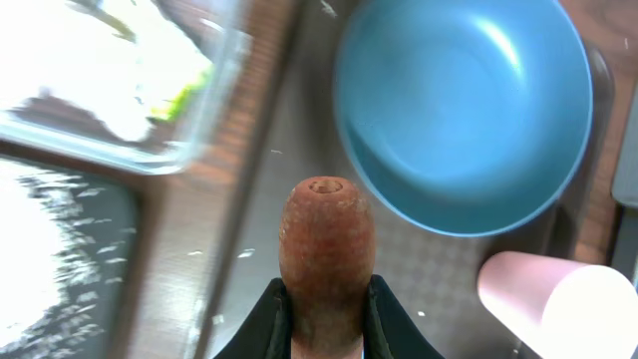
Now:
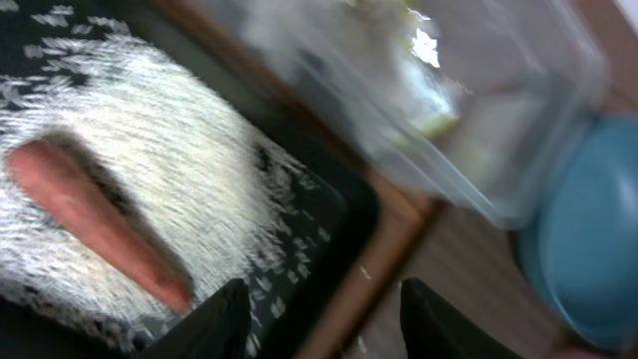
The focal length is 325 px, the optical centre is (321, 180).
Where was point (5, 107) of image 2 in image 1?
out of view
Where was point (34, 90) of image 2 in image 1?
out of view
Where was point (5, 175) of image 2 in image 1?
out of view
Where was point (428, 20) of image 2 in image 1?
out of view
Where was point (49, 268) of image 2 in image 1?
out of view
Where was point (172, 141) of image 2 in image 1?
out of view
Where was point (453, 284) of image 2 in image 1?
hidden
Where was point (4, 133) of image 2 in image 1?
out of view
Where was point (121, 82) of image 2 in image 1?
out of view
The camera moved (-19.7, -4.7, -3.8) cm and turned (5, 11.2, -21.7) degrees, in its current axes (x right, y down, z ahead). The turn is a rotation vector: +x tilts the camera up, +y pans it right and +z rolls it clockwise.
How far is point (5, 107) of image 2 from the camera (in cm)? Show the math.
Same point in image 1: out of view, so can't triangulate
Depth ≈ 17.8 cm
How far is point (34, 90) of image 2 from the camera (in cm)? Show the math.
Same point in image 1: out of view, so can't triangulate
Depth ≈ 18.2 cm
